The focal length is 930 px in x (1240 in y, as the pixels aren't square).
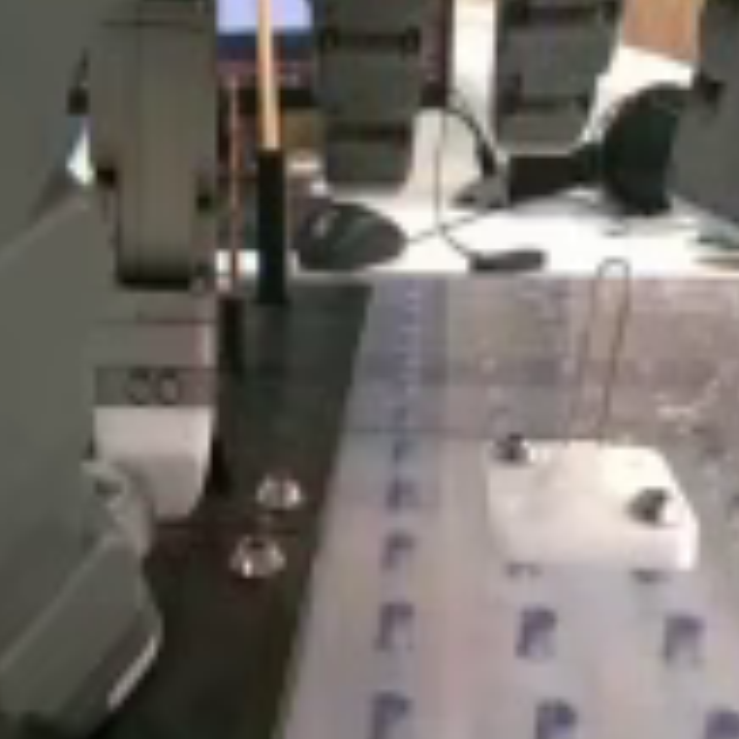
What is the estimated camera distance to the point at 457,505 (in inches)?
7.93

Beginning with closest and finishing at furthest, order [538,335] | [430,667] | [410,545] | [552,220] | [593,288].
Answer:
[430,667] → [410,545] → [538,335] → [593,288] → [552,220]

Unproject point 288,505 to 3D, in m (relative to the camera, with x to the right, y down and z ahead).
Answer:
(-0.016, 0.020, 0.181)

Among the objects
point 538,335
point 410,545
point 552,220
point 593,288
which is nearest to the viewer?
point 410,545

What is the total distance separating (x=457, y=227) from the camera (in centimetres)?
90.3

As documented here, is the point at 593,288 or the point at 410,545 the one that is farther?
the point at 593,288

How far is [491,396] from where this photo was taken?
26.4 cm

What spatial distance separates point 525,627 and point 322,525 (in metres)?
0.04

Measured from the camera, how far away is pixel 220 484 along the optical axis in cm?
19.0

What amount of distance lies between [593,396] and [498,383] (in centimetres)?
2.7

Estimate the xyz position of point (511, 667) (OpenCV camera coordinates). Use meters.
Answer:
(0.023, 0.036, 0.147)

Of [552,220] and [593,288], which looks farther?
[552,220]

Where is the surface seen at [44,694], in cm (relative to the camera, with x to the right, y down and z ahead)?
(-3.4, 2.5, 9.2)

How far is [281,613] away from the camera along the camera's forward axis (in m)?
0.15

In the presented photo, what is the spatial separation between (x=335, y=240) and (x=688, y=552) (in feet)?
1.88

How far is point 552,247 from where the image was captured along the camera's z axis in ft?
2.68

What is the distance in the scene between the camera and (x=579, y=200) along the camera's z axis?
100.4cm

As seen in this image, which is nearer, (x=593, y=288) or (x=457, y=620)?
(x=457, y=620)

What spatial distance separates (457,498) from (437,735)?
0.07 m

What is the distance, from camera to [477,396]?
0.866ft

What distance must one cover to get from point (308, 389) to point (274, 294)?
91 millimetres

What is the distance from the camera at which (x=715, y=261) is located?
2.547ft

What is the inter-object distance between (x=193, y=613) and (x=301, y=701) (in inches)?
0.84
